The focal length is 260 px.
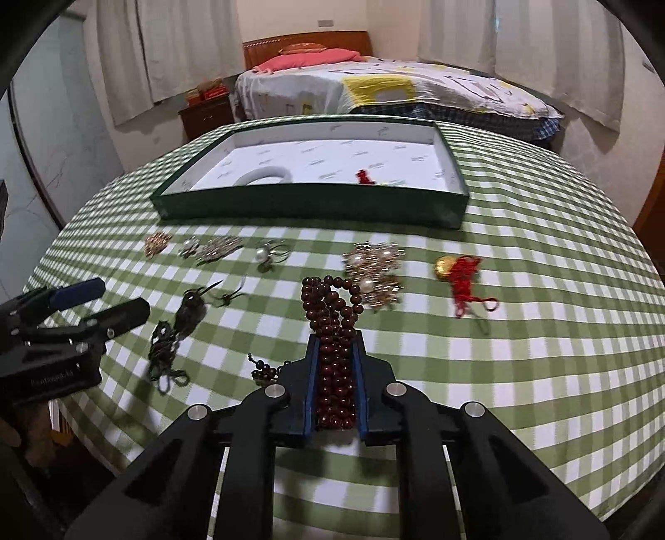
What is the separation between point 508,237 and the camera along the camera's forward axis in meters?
0.19

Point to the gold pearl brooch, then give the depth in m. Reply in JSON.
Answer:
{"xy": [374, 270], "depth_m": 0.157}

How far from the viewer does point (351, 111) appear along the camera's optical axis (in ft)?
1.71

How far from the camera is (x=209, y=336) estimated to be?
0.15 m

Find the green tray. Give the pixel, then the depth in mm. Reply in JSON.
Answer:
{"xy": [312, 206], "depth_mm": 206}

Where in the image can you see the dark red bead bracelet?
(333,316)

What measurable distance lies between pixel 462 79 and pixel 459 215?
1.09 metres

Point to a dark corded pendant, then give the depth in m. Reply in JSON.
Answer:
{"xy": [189, 314], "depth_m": 0.151}

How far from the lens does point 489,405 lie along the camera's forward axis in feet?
0.35

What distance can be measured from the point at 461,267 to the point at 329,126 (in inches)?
11.61

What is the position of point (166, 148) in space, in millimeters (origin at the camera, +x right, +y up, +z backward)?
(-1690, 1295, -1880)

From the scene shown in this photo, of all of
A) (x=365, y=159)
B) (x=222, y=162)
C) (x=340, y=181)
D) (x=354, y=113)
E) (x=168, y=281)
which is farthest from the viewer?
(x=354, y=113)

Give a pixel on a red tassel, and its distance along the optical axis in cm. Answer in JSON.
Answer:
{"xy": [461, 274], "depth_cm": 15.4}

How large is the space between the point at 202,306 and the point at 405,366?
140 mm

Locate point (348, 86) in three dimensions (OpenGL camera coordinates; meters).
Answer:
(0.030, 0.473, -0.498)

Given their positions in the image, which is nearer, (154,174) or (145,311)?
(145,311)

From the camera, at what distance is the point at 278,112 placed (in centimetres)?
98.5

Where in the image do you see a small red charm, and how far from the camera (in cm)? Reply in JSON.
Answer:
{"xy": [365, 177], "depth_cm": 23.1}

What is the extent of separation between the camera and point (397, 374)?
4.97 inches

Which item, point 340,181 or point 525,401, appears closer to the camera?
point 525,401

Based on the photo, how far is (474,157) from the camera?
29.5 cm

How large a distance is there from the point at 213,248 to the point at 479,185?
0.28m

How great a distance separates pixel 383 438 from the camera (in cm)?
6.1
